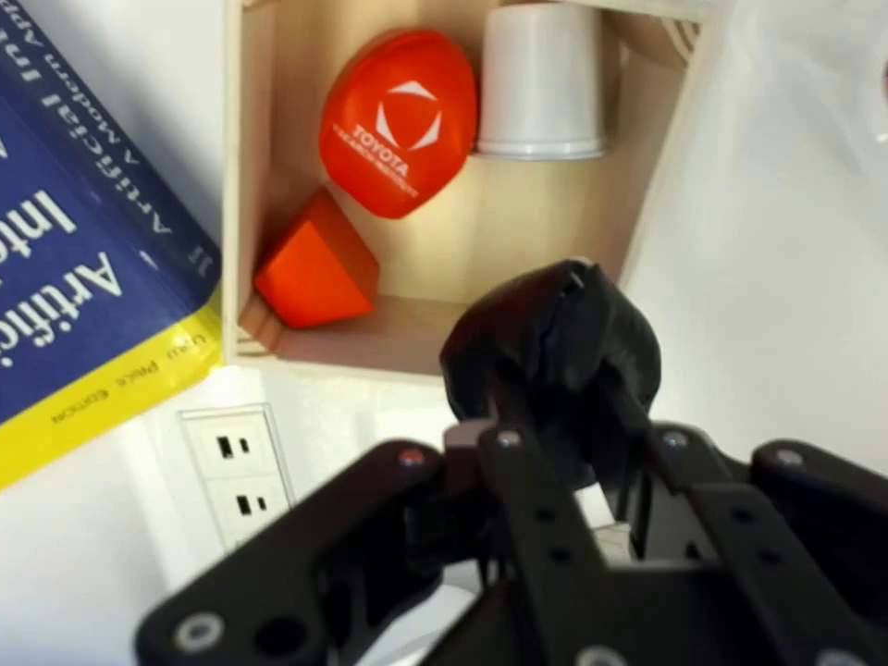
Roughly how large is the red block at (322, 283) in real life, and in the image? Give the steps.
Physical size ≈ 3.7 cm
Edges: (285, 232), (347, 318)
Apparent size = √((347 - 285)² + (318 - 232)²) = 106 px
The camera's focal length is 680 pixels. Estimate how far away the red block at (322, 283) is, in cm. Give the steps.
Depth = focal length · physical size / apparent size = 680 · 3.7 / 106 = 23.7 cm
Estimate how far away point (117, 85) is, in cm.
24.5
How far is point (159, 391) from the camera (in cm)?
25.6
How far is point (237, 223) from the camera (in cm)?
21.1
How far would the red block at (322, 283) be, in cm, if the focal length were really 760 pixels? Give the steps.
Depth = focal length · physical size / apparent size = 760 · 3.7 / 106 = 26.5 cm
